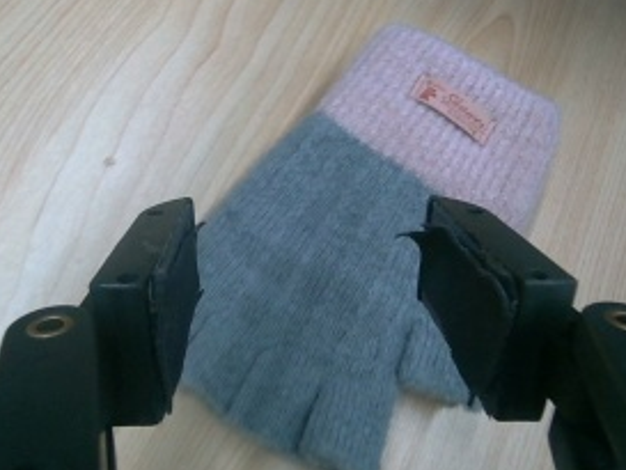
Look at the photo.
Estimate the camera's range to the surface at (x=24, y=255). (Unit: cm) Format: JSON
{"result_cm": 17.1}
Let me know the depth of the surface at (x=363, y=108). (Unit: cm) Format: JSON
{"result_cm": 18.3}
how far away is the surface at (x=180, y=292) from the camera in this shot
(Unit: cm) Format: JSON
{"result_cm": 8.9}
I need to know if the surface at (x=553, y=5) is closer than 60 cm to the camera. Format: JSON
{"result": true}
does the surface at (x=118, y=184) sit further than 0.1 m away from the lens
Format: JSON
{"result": true}
